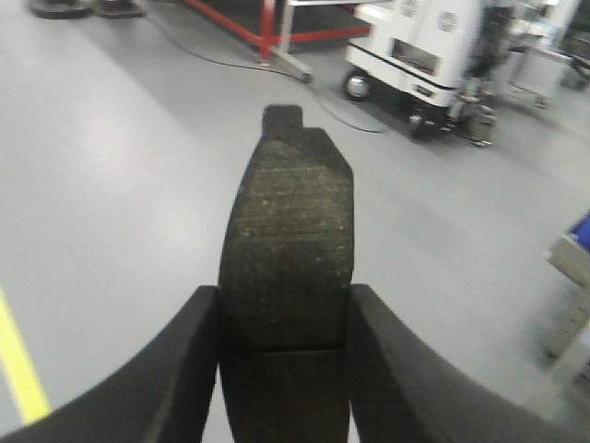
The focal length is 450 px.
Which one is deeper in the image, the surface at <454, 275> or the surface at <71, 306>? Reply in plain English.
Looks like the surface at <454, 275>.
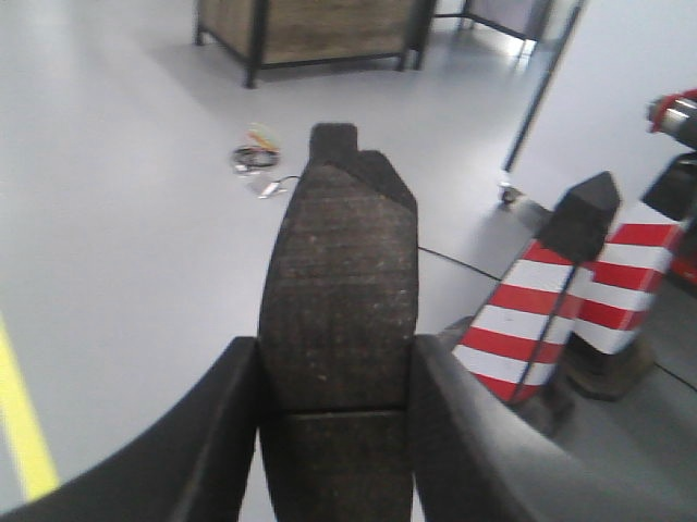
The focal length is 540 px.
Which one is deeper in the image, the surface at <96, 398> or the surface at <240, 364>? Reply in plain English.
Looks like the surface at <96, 398>.
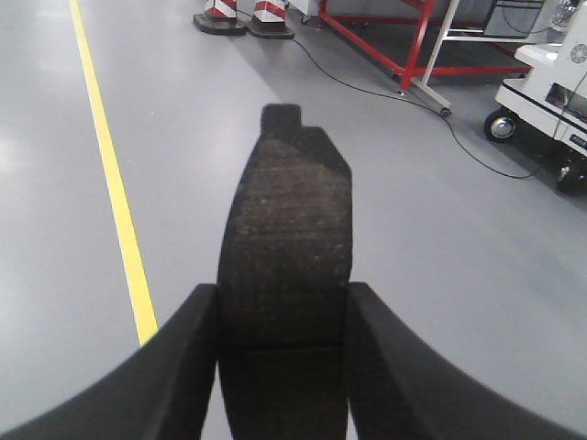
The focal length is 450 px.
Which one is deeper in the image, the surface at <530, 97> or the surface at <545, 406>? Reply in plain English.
Looks like the surface at <530, 97>.
